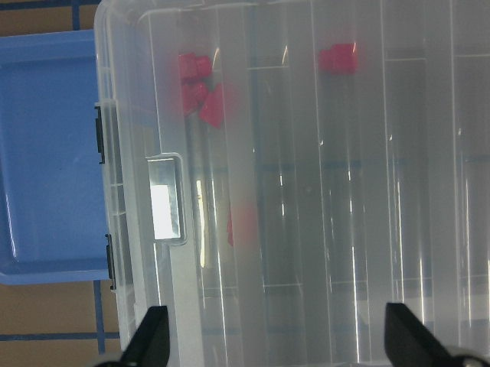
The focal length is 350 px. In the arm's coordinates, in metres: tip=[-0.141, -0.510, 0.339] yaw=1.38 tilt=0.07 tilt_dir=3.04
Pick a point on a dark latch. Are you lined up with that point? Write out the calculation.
Dark latch: pixel (99, 134)
Where the gripper would land: (259, 216)
Error right in the image ≈ -0.137 m
Error up in the image ≈ 0.098 m
Image right, in the arm's axes = (cos(yaw), sin(yaw)) = (cos(1.38), sin(1.38)) = (0.190, 0.982)
Image up, in the arm's axes = (-sin(yaw), cos(yaw)) = (-0.982, 0.190)
Move = error right × image right + error up × image up = -0.137 × (0.190, 0.982) + 0.098 × (-0.982, 0.190) = (-0.122, -0.116) m
Goal = tip + move = (-0.141, -0.510) + (-0.122, -0.116) = (-0.263, -0.626) m
Length of the move = √((-0.122)² + (-0.116)²) = 0.168 m
Lined up (within 0.02 m)? 0.168 ≥ 0.02, so no
